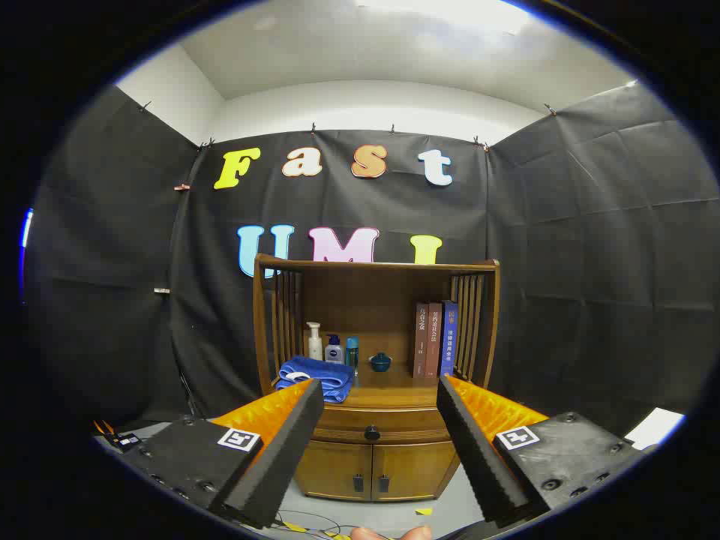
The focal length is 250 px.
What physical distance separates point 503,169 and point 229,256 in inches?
65.26

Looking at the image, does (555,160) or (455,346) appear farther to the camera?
(555,160)

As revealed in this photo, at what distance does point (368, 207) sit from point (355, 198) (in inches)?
3.64

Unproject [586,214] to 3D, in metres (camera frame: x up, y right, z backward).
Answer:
(0.272, 0.887, -0.639)

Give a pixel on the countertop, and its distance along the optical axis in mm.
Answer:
[387,395], 555 mm

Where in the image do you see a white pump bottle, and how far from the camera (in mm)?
(315, 342), 719 mm

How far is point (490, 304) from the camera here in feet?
1.629

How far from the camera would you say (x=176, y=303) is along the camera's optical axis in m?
1.114

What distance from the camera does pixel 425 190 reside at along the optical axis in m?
1.280

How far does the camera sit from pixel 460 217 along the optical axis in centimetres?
125.3

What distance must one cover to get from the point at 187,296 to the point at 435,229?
144.6 centimetres

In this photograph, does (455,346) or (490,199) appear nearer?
(455,346)

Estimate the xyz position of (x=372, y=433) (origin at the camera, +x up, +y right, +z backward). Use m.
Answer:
(-0.434, 0.018, -0.451)

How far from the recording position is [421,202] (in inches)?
50.02

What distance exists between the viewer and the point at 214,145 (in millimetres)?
1321

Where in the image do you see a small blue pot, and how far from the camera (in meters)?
[381, 362], 0.710 meters

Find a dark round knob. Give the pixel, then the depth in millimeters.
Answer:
(371, 433), 450 millimeters

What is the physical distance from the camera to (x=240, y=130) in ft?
4.539

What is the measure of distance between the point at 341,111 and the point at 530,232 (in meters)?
1.537

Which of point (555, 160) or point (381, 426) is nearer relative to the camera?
point (381, 426)

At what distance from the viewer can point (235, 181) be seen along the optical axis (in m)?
1.271
